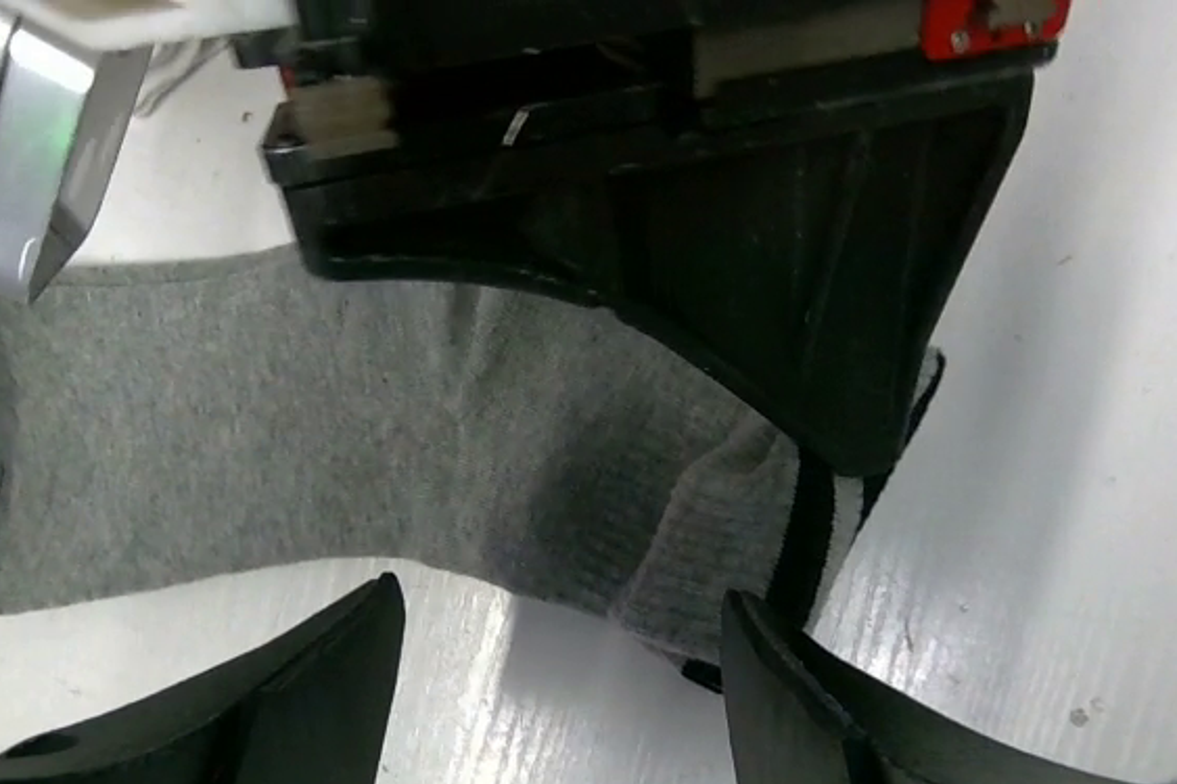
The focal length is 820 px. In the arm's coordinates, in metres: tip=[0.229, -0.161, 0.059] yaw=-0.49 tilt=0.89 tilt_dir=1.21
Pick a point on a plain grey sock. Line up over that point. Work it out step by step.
Plain grey sock: pixel (157, 427)
Going straight down, the gripper lands at: (599, 581)
Error right in the image ≈ -0.118 m
Error up in the image ≈ 0.037 m
Image right, in the arm's axes = (cos(yaw), sin(yaw)) = (cos(-0.49), sin(-0.49)) = (0.882, -0.471)
Image up, in the arm's axes = (-sin(yaw), cos(yaw)) = (0.471, 0.882)
Move = error right × image right + error up × image up = -0.118 × (0.882, -0.471) + 0.037 × (0.471, 0.882) = (-0.087, 0.088) m
New position = tip + move = (0.229, -0.161) + (-0.087, 0.088) = (0.142, -0.073) m
Distance to move = √((-0.087)² + 0.088²) = 0.124 m
Lined up to begin with (within 0.02 m)? 0.124 ≥ 0.02, so no
